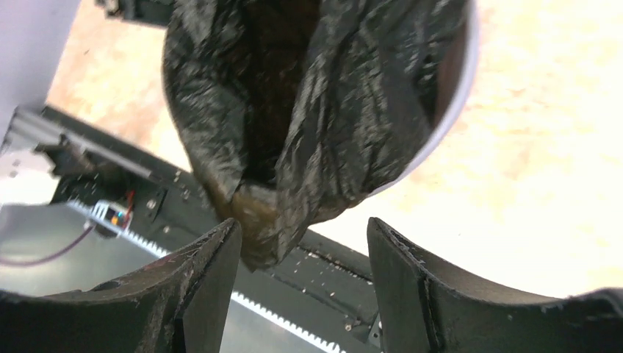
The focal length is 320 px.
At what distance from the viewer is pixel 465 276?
8.2 cm

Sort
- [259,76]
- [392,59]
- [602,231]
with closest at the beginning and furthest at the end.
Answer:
1. [392,59]
2. [259,76]
3. [602,231]

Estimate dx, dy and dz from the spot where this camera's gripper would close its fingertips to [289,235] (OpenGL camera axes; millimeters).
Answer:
(-9, -14, -45)

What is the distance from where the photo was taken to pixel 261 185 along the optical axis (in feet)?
0.77

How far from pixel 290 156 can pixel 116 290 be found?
0.385ft

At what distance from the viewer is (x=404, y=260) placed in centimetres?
9.3

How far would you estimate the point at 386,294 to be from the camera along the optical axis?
113 mm

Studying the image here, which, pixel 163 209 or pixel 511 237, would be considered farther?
pixel 163 209

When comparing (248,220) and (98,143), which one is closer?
(248,220)

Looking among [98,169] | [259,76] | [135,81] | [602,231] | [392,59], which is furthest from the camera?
[135,81]

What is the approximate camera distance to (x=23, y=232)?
642 millimetres

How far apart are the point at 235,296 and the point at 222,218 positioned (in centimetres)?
32.2

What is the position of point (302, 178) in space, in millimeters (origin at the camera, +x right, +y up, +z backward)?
(-5, 0, -180)

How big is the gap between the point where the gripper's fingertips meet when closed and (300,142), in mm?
47

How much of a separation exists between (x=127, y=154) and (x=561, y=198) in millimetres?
712

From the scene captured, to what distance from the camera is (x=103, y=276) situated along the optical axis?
0.59 meters

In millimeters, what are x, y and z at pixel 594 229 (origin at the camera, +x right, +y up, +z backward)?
(377, -68, -418)

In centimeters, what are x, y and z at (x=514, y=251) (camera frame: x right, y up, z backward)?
(28.3, -10.2, -43.9)

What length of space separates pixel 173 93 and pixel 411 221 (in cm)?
36.2

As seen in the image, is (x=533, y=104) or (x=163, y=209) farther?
(x=163, y=209)

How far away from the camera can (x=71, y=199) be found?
471 millimetres

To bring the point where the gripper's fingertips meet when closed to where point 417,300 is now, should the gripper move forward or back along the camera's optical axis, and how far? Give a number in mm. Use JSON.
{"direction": "back", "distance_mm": 68}

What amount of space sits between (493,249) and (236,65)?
0.41m

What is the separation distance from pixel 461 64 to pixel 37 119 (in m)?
0.80

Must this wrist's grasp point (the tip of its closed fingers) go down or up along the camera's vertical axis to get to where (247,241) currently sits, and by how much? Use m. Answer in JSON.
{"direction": "down", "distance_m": 0.025}

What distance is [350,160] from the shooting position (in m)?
0.19

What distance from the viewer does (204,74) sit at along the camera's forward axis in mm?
263
